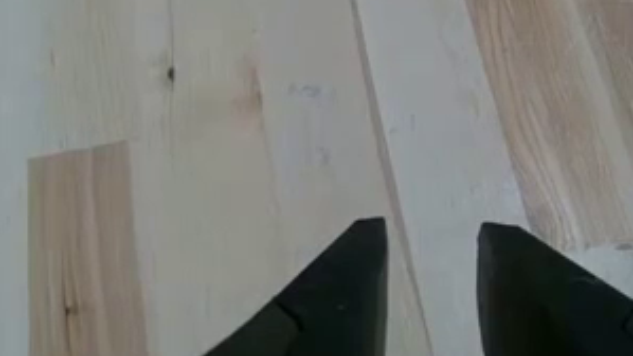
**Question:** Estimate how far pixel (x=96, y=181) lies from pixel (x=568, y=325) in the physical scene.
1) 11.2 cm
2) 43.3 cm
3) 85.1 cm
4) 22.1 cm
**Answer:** 4

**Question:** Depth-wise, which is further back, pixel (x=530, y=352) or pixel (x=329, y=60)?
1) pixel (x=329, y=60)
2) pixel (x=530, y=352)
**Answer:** 1

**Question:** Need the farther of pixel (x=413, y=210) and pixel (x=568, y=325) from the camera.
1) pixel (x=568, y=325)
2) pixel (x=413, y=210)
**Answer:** 2

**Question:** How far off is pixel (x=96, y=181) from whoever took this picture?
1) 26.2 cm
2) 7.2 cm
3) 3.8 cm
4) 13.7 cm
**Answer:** 1

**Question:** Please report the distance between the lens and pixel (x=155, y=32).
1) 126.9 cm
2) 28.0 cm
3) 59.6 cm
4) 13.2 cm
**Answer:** 2

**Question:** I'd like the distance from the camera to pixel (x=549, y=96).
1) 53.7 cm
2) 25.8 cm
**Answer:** 2

